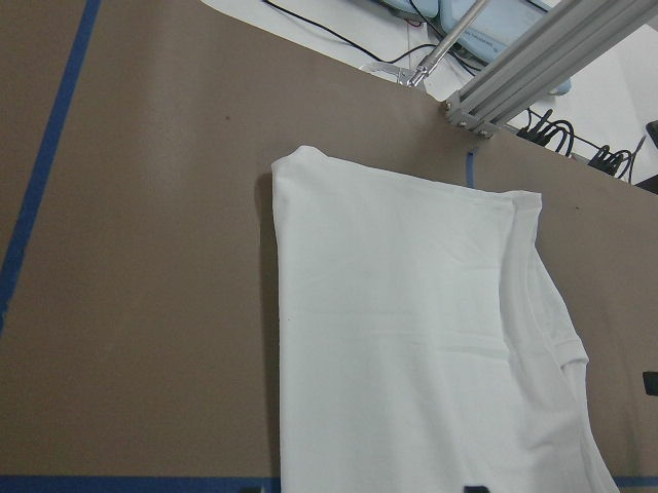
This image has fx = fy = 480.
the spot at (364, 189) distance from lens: 0.457 meters
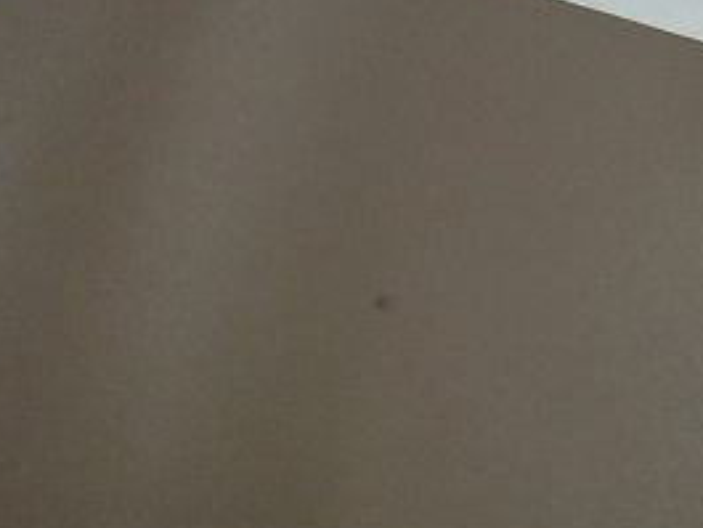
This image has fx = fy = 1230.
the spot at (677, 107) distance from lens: 0.346 meters
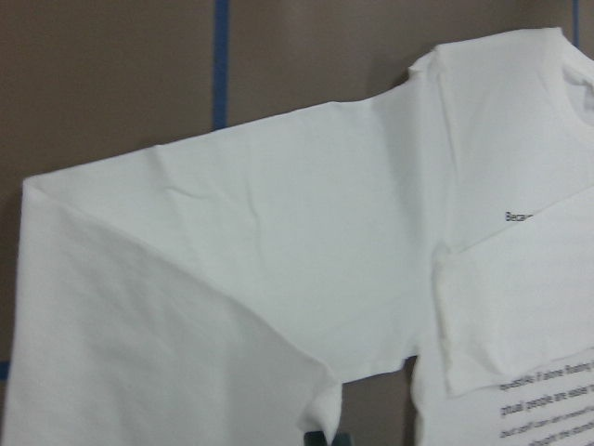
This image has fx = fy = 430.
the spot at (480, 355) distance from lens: 0.391 meters
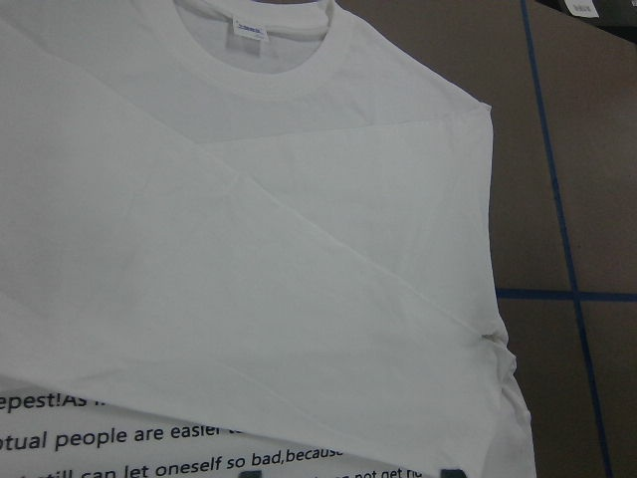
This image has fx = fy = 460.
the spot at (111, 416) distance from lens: 0.287 meters
